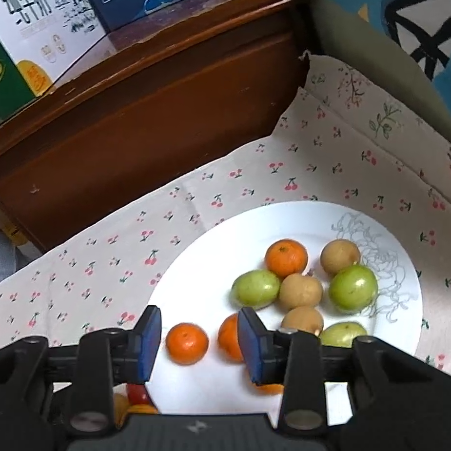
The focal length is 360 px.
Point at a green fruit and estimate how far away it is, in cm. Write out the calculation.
Pixel: (256, 289)
Edge pixels: (231, 289), (279, 289)
Size in the image = 279 - 231 = 48 px
Real size ~ 3.4 cm
Depth = focal length * real size / size in the image = 360 * 3.4 / 48 = 25.5 cm
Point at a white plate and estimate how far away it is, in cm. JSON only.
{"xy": [194, 292], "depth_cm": 29.1}
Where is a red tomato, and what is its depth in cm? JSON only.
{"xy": [137, 393], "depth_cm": 23.4}
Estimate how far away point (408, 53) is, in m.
0.181
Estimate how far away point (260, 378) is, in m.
0.096
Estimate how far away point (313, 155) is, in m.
0.350
